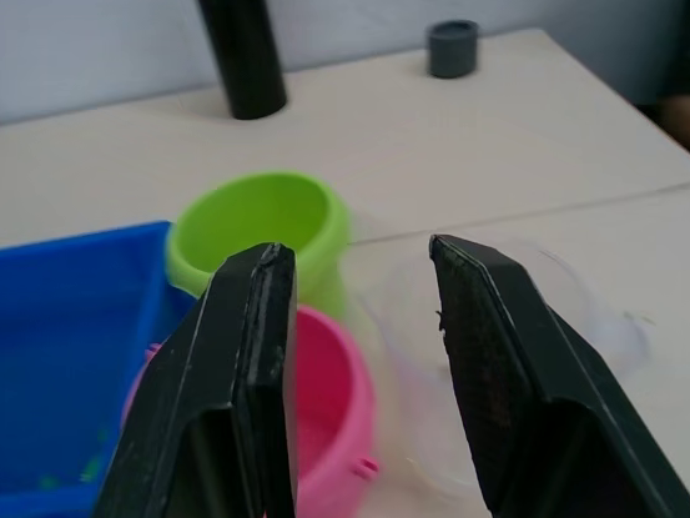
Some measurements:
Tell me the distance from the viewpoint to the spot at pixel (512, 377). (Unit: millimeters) 62
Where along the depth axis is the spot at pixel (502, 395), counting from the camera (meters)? 0.065
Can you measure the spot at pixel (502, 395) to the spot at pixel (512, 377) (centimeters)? 0.4
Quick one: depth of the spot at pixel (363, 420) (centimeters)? 19.1
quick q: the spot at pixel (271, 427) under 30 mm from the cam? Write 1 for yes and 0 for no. 0
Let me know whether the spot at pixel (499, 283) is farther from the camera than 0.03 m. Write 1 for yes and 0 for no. 1
